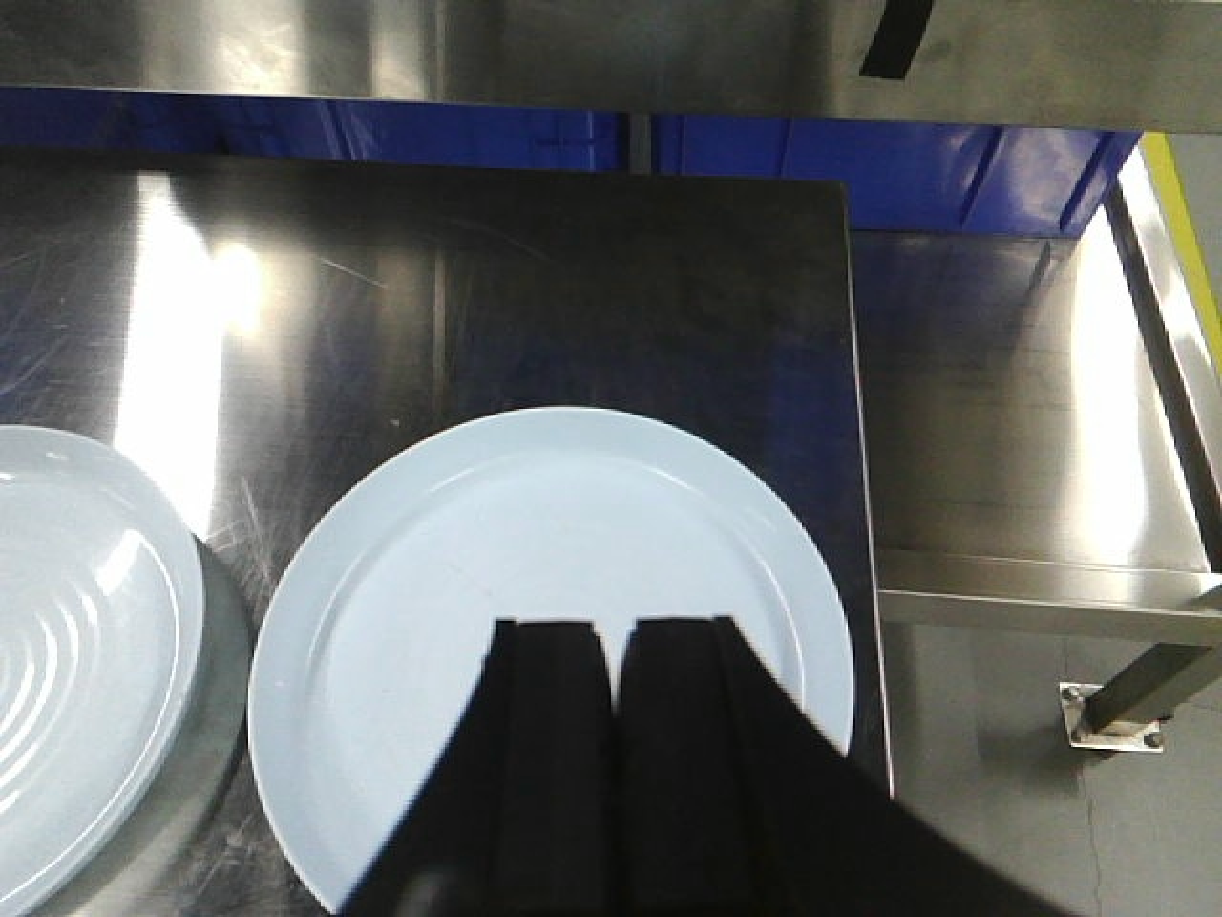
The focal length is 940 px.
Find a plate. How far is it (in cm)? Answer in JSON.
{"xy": [545, 514], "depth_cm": 33.9}
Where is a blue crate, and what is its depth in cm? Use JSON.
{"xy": [913, 176], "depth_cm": 96.2}
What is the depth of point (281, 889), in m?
0.27
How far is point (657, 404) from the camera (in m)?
0.37
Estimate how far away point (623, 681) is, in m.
0.10
